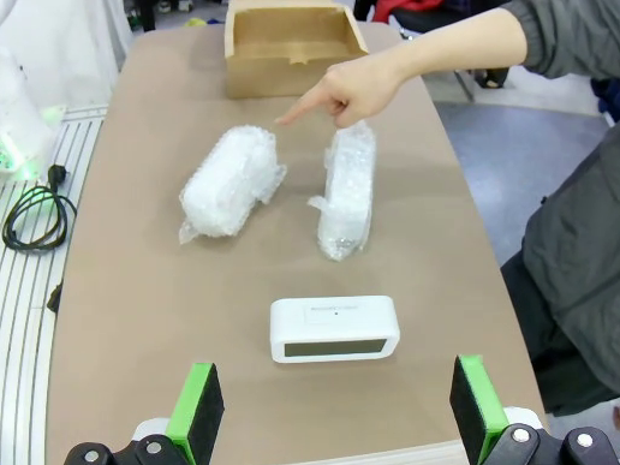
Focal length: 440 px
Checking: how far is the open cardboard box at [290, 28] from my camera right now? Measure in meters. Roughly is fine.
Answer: 0.82 meters
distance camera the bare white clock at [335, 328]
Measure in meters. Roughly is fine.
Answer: 0.44 meters
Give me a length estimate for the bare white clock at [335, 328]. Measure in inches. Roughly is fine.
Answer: 5 inches
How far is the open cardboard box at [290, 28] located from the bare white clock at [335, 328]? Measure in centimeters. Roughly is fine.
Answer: 66 centimeters
